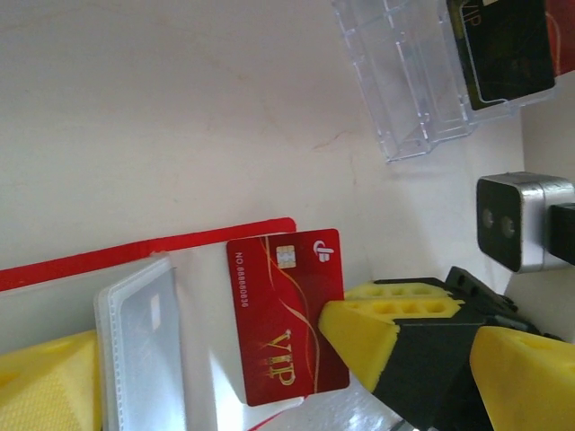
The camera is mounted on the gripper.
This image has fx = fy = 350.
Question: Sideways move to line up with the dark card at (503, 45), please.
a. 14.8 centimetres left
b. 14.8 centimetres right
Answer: b.

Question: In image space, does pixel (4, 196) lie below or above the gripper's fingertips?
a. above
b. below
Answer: a.

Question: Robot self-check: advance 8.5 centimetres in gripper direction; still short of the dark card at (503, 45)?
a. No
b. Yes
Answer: b.

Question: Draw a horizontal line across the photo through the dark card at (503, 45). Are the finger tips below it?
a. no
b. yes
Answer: b.

